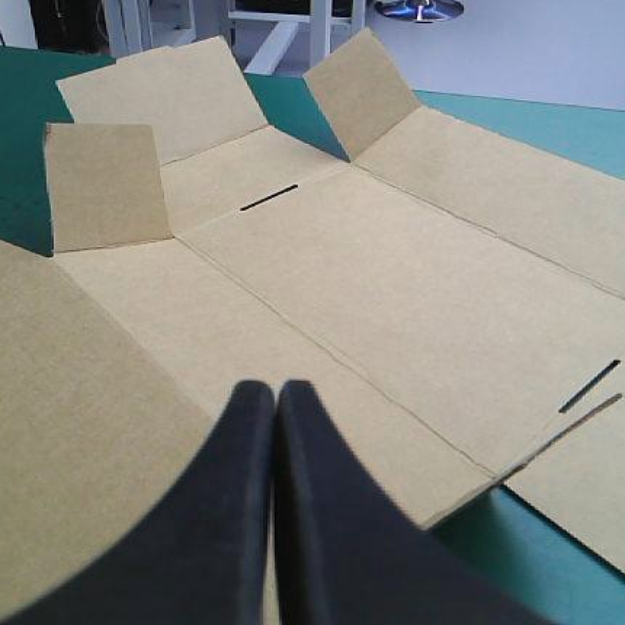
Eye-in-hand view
can u tell if the brown box at (382, 291) is left or right of gripper
(a) right (b) left
a
From the fingertips, how far forward (along the gripper axis) is the brown box at (382, 291)?
(a) 4.2 in (b) 13.0 in (c) 7.4 in
b
